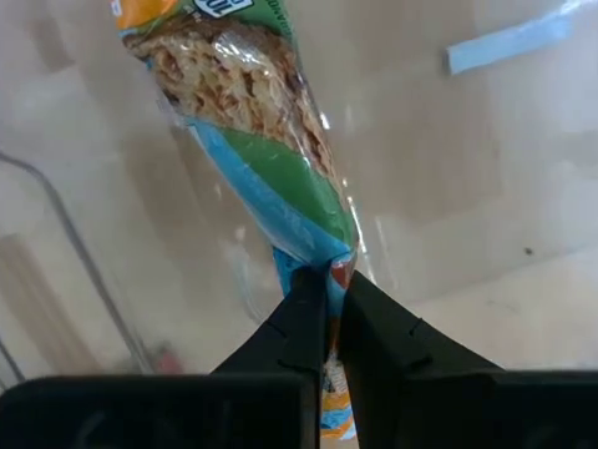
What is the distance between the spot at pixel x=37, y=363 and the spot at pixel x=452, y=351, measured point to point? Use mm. Approximately 164 mm
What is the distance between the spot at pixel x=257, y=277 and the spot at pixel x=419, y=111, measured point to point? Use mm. Approximately 86 mm
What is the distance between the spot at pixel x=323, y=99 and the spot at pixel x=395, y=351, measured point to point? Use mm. Approximately 99 mm
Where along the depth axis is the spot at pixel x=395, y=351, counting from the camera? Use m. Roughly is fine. Approximately 0.06 m
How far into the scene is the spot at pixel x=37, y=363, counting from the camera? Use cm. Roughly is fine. Approximately 16 cm
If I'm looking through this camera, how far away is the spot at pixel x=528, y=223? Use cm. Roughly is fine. Approximately 16 cm
